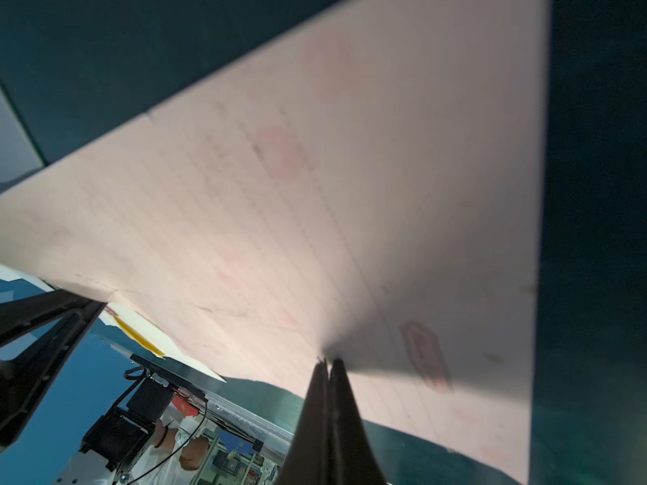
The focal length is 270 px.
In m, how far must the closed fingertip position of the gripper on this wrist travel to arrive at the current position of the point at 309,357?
0.010

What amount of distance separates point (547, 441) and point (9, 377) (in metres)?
0.238

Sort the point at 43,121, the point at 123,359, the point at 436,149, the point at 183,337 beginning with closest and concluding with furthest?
the point at 436,149 → the point at 43,121 → the point at 183,337 → the point at 123,359

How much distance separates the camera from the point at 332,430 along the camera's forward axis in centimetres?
6.5

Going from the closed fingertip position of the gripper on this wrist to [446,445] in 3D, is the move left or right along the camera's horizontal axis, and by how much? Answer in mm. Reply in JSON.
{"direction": "right", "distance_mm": 48}

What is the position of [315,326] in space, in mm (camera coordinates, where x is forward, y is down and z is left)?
(82, 23, 2)

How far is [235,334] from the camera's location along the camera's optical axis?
0.404 feet

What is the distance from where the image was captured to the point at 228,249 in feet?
0.231

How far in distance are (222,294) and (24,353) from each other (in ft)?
0.495

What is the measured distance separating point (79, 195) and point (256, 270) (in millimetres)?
63

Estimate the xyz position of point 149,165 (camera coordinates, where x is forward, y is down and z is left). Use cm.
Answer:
(5.8, -1.6, 3.8)

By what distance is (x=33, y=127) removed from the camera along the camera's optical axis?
0.068 m

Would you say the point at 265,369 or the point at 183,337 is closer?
the point at 265,369

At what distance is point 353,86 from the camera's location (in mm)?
31

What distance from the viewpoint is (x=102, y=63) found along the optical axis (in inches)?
1.76

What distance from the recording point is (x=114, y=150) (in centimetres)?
6.0

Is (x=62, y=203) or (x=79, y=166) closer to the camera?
(x=79, y=166)

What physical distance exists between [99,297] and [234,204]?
20.7 cm

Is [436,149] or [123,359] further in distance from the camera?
[123,359]

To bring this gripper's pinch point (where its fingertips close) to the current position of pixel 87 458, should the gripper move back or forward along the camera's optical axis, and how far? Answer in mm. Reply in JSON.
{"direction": "forward", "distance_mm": 365}

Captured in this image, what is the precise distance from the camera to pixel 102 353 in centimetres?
73.7

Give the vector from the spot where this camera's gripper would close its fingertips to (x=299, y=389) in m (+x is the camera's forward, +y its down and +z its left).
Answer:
(0.046, 0.025, 0.013)

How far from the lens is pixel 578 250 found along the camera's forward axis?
3.5 cm

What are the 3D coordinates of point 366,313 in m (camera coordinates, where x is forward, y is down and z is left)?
(0.065, 0.015, -0.010)

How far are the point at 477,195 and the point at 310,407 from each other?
6.8 centimetres

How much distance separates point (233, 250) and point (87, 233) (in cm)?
8.3

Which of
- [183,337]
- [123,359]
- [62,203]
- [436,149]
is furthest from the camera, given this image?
[123,359]
